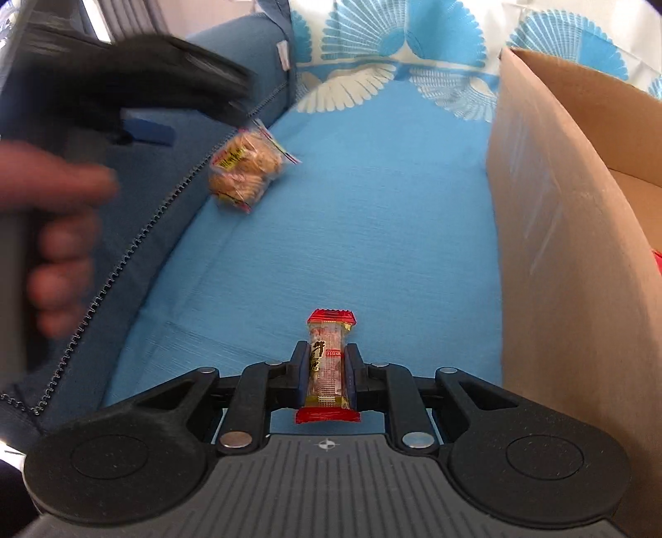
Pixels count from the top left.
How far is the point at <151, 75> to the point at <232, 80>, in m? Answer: about 0.038m
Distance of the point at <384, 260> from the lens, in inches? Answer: about 9.0in
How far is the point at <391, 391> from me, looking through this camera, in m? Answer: about 0.079m
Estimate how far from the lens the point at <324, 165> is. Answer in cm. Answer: about 31.1cm
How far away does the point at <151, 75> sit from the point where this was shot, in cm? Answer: about 9.3cm
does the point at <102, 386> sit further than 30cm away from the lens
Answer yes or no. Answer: no
